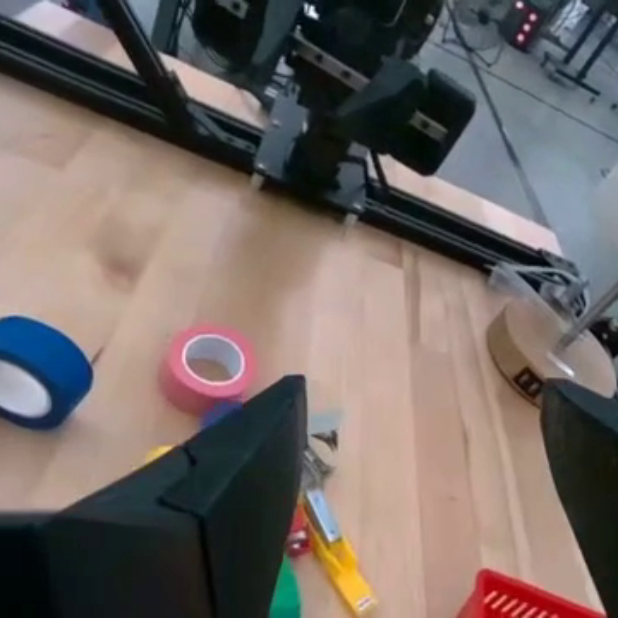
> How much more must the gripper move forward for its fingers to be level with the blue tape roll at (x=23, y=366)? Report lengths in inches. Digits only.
6.0
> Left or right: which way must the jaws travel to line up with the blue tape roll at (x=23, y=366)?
left
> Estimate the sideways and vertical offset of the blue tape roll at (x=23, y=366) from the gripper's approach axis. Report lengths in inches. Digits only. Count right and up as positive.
(-7.4, -2.7)
